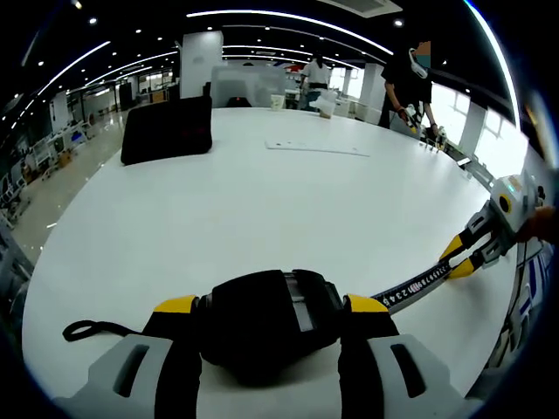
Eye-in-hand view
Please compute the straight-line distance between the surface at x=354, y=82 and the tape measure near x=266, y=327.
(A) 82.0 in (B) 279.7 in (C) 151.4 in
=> B
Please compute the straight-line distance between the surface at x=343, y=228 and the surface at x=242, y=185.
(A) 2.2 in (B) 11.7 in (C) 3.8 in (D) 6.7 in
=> D
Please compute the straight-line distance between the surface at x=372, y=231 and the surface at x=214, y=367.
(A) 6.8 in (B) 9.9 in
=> B
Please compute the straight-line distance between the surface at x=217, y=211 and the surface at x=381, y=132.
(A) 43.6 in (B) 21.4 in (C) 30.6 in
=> A
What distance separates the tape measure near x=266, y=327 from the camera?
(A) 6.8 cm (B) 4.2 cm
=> A
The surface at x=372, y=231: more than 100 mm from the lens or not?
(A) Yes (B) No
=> A
